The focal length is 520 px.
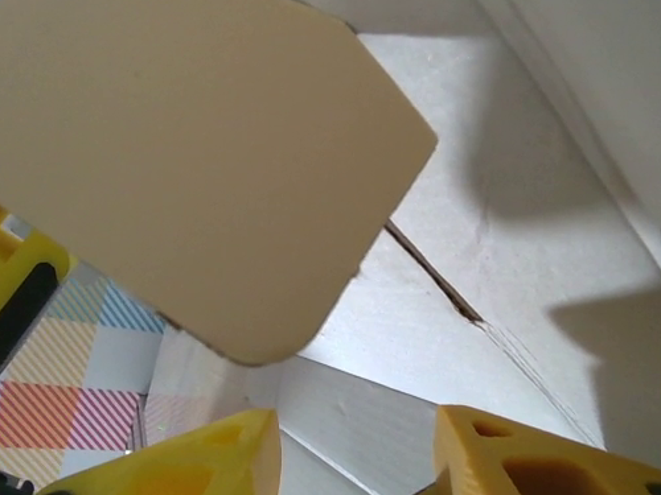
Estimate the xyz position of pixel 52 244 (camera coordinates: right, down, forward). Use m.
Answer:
(-0.057, -0.001, 0.108)

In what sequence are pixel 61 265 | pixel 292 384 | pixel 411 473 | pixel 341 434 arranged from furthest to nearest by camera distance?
1. pixel 292 384
2. pixel 341 434
3. pixel 411 473
4. pixel 61 265

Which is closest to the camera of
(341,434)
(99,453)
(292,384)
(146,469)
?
(146,469)

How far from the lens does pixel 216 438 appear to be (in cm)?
7.9

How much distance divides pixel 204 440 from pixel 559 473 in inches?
2.00

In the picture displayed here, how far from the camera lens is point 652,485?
0.062m

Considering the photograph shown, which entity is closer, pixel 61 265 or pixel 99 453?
pixel 61 265

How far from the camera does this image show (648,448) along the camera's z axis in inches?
4.22

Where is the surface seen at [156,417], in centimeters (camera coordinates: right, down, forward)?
(-19.1, 18.7, 57.9)

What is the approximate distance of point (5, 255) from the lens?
103 mm

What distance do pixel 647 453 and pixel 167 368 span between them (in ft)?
1.803

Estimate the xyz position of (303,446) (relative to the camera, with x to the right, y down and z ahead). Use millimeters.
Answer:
(-13, 96, 251)

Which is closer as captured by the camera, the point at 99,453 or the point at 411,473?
the point at 411,473

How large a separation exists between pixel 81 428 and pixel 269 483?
72.0 cm

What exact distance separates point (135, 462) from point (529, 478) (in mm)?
54

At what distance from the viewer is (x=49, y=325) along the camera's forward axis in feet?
2.150

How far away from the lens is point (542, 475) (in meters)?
0.072

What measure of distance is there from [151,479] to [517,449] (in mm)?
51

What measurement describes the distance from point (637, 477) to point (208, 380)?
395 mm

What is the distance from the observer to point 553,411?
129 mm

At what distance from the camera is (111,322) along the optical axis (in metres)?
0.686

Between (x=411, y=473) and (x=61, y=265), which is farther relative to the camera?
(x=411, y=473)

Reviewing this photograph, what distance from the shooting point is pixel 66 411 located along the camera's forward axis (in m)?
0.686
